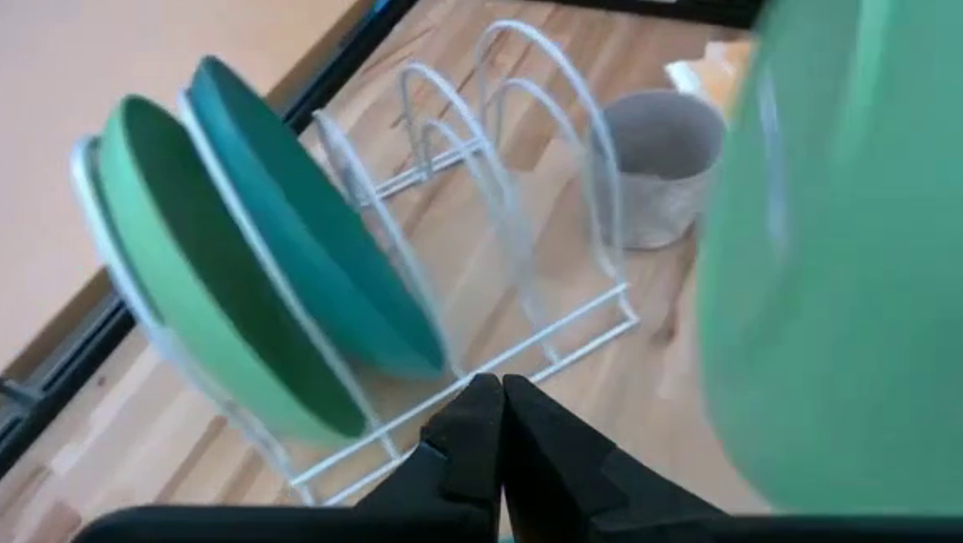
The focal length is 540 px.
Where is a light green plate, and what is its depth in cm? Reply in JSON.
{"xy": [207, 284], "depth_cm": 24.3}
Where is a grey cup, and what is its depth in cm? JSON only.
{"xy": [668, 129], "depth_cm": 44.8}
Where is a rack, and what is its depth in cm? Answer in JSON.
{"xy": [508, 224], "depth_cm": 50.4}
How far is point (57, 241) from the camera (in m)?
0.606
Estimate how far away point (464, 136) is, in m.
0.577
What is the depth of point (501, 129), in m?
0.573
